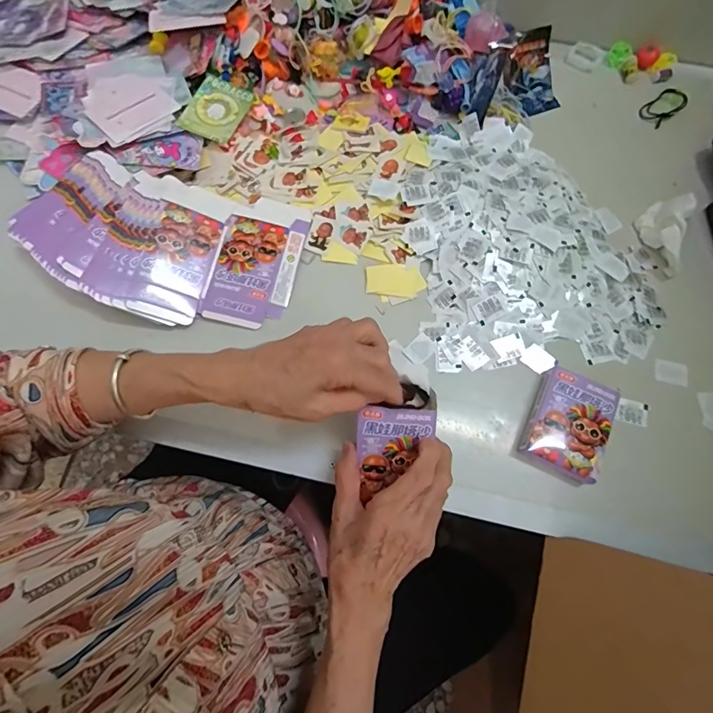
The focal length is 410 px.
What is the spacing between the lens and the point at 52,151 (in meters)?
0.47

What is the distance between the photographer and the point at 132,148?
459 millimetres

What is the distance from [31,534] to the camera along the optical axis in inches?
8.44

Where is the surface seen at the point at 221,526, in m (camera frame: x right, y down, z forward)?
(-0.129, 0.163, 0.392)

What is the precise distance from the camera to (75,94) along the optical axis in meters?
0.48

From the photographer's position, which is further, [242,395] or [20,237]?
[20,237]

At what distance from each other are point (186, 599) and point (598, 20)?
876mm

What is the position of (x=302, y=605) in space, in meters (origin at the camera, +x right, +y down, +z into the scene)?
(-0.052, 0.236, 0.388)

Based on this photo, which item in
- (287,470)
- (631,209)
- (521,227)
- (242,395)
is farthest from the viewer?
(631,209)

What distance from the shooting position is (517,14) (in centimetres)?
60.4

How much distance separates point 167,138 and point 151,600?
46.6 cm

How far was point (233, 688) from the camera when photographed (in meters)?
0.27

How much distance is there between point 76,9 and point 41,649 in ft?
2.36

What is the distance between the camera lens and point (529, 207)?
1.429 ft

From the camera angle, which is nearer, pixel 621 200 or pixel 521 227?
pixel 521 227

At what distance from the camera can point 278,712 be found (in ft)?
0.97

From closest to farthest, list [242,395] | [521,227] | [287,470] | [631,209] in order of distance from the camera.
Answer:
[242,395]
[287,470]
[521,227]
[631,209]

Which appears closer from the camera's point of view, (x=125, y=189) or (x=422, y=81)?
(x=125, y=189)

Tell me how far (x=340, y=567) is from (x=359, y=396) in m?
0.13

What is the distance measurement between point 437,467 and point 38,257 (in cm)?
42.9

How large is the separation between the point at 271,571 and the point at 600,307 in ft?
1.39

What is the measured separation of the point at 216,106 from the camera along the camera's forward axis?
487mm

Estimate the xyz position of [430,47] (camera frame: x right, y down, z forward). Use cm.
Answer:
(9.1, -37.9, 50.1)
